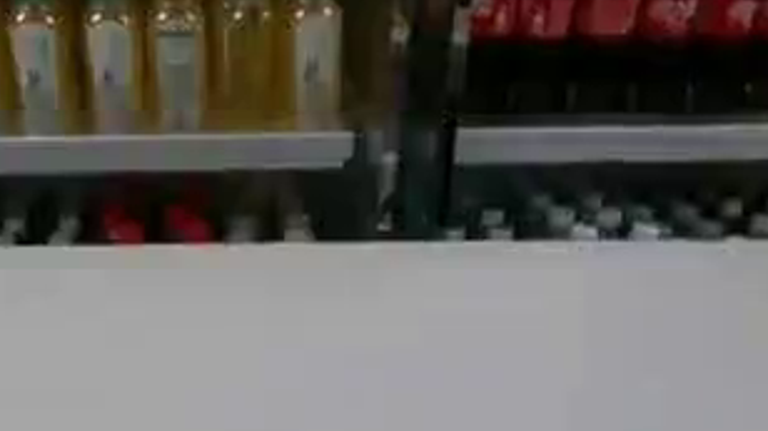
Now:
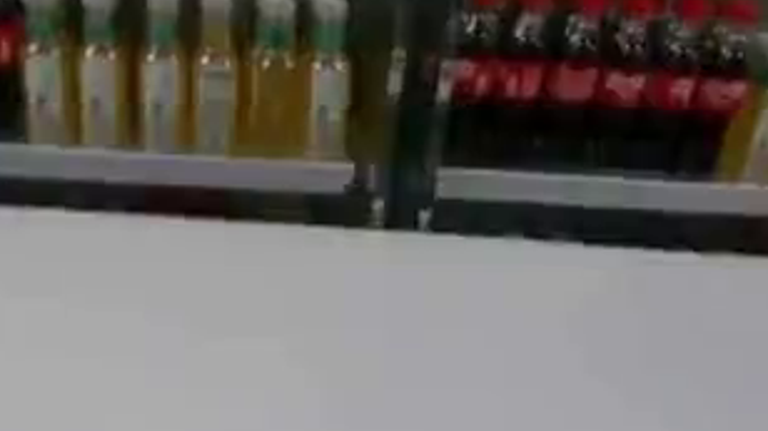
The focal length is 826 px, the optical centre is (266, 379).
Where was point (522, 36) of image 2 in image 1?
out of view
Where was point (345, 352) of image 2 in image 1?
out of view
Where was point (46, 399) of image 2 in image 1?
out of view
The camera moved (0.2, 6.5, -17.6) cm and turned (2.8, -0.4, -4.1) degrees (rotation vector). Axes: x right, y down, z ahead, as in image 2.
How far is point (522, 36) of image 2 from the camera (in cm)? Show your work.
In image 1: out of view, so can't triangulate
Estimated depth ≈ 107.4 cm
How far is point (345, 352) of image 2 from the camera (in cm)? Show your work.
In image 1: out of view, so can't triangulate
Estimated depth ≈ 43.2 cm
